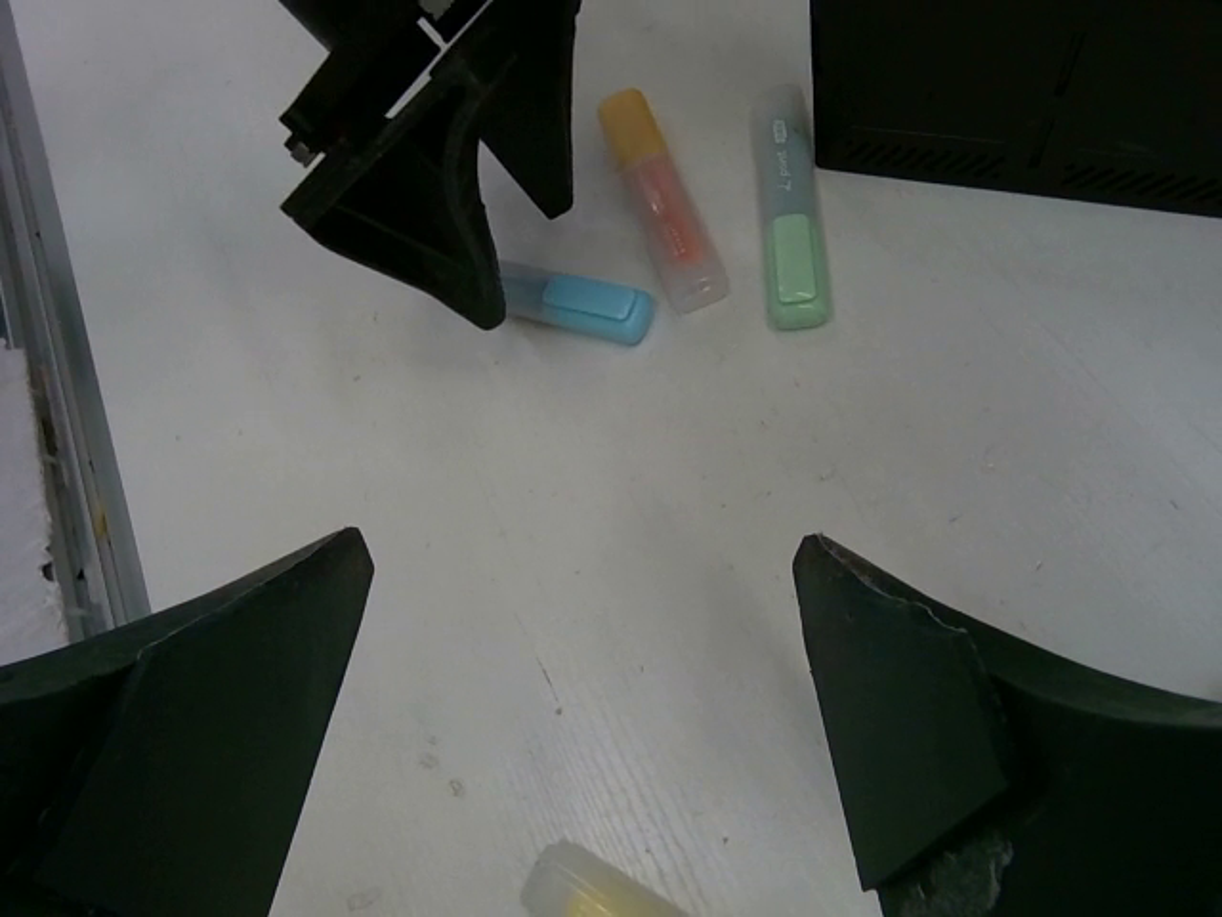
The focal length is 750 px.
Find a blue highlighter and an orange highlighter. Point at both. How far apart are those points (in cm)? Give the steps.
Blue highlighter: pixel (604, 310), depth ≈ 31.2 cm
Orange highlighter: pixel (690, 268), depth ≈ 31.3 cm
Gap in the image plane ≈ 4.0 cm
Depth gap = 31.3 − 31.2 = 0.1 cm
Straight-line distance = √(gap in the image plane² + depth gap²) = √(4.0² + 0.1²) = 4.0 cm
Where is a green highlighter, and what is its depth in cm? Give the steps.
Position in the image: (799, 291)
Edges: (763, 210), (816, 205)
Size in pixels = √((816 − 763)² + (210 − 205)²) = 53 px
Real size ≈ 2.2 cm
Depth = focal length × real size / size in pixels = 750 × 2.2 / 53 = 31.1 cm
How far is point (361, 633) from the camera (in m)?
0.310
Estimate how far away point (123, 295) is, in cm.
42.1
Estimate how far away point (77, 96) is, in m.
0.501
